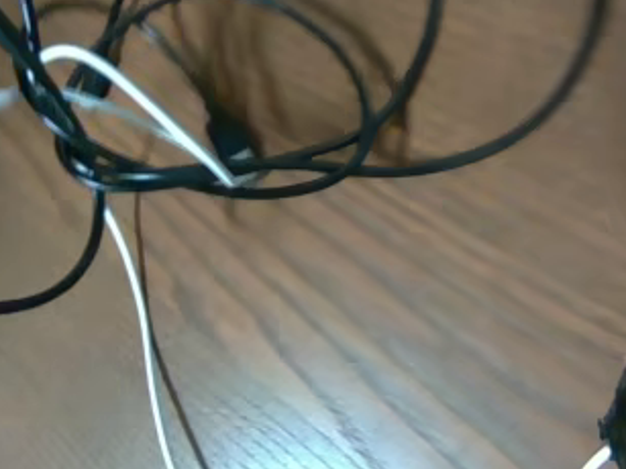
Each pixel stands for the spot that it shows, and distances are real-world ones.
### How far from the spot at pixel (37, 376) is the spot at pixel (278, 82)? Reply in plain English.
It comes to 180 millimetres.

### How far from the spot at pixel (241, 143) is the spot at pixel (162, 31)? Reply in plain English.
It comes to 78 millimetres.

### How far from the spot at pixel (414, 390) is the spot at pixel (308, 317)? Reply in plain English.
It comes to 48 millimetres.

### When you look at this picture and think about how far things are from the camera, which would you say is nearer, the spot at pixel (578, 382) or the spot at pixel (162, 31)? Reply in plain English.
The spot at pixel (578, 382) is closest.

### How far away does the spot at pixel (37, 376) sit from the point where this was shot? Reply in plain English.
Approximately 312 millimetres.

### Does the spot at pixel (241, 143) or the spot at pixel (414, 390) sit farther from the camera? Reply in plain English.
It would be the spot at pixel (241, 143).

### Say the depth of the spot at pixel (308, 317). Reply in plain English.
257 millimetres, roughly.

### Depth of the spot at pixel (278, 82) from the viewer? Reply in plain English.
Around 278 millimetres.

